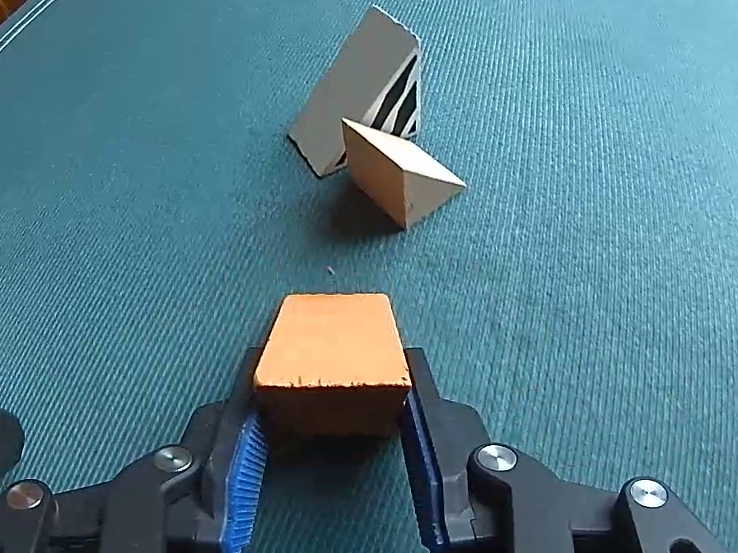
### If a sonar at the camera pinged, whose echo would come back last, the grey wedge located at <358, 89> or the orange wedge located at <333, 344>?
the grey wedge

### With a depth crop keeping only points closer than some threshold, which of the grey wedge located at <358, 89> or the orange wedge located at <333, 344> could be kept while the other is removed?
the orange wedge

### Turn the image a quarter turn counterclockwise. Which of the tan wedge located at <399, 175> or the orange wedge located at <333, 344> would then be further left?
the tan wedge

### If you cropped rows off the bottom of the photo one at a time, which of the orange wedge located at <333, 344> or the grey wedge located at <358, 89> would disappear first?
the orange wedge

